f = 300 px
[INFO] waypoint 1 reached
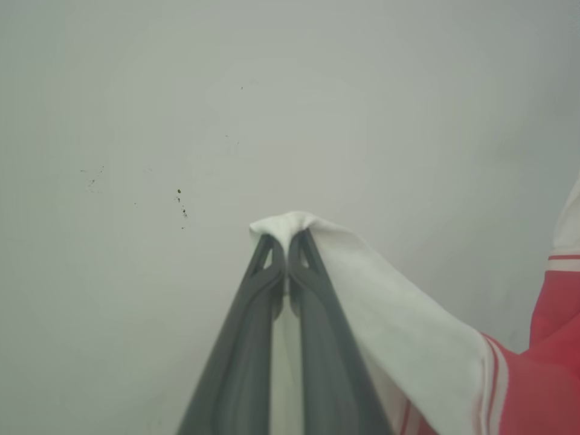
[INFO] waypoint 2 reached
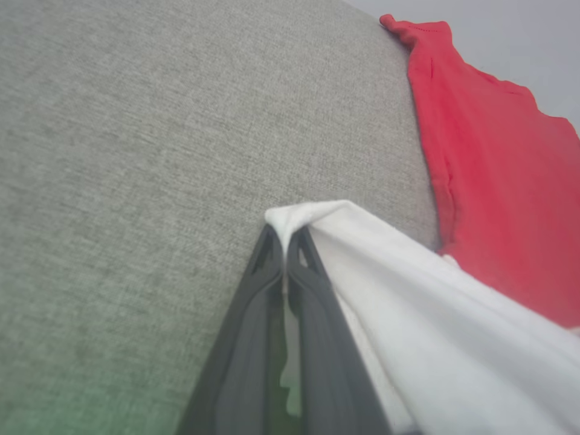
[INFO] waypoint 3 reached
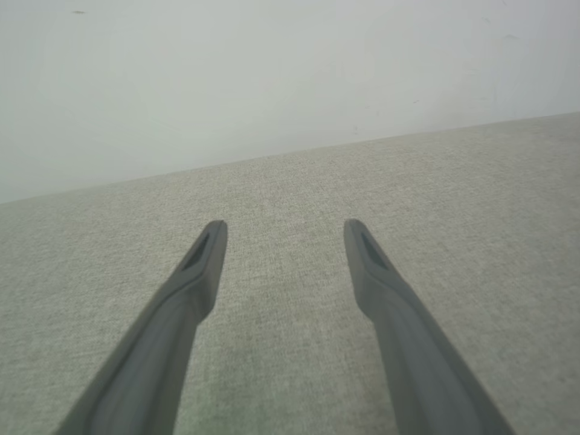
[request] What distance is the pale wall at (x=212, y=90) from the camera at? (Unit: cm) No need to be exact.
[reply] 44
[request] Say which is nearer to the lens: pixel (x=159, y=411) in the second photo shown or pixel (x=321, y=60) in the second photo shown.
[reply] pixel (x=159, y=411) in the second photo shown
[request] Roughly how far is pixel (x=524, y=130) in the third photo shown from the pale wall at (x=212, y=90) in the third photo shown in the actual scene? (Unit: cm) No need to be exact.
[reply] 40
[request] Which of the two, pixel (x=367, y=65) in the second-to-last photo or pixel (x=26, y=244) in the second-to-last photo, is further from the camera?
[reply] pixel (x=367, y=65) in the second-to-last photo
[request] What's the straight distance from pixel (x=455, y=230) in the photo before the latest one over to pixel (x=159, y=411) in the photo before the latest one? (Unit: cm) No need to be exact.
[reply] 14
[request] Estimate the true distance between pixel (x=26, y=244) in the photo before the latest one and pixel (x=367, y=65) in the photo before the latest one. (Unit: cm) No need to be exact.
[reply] 21
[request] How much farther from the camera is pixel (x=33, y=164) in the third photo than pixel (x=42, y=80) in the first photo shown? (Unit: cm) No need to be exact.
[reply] 10
